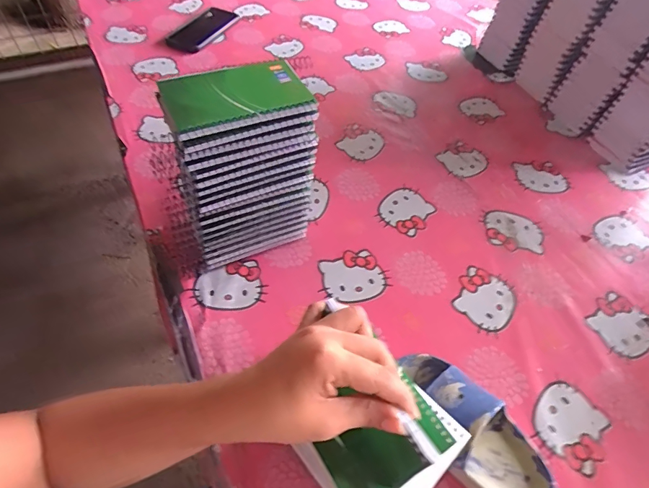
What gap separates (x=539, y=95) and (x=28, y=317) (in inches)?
63.86

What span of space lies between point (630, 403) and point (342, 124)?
1.781 feet

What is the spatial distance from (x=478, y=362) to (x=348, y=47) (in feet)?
2.23

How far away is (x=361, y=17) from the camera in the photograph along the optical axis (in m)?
0.94

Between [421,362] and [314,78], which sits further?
[314,78]

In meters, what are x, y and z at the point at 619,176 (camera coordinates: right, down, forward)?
(0.481, -0.110, 0.678)

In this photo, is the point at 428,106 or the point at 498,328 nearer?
the point at 498,328

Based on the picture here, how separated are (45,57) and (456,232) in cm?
151.9

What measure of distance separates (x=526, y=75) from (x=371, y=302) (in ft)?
1.95

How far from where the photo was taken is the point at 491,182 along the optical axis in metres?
0.65

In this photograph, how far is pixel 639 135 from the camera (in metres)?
0.65

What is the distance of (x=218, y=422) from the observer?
273 mm

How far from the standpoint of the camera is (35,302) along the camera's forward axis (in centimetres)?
142.6

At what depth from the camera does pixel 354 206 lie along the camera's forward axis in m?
0.60

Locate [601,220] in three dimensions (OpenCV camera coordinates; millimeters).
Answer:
(411, -35, 616)

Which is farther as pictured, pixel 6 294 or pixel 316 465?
pixel 6 294

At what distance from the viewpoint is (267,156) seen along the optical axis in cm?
41.8

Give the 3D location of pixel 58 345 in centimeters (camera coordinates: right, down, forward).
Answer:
(-90.8, 34.5, 141.6)

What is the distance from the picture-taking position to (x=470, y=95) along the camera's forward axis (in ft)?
2.59

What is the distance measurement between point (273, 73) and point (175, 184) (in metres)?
0.15

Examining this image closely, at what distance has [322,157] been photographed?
2.129ft

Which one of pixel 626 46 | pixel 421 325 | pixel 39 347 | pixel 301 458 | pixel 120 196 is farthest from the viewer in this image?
pixel 120 196

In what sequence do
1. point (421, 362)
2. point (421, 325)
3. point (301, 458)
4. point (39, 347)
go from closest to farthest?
point (301, 458)
point (421, 362)
point (421, 325)
point (39, 347)
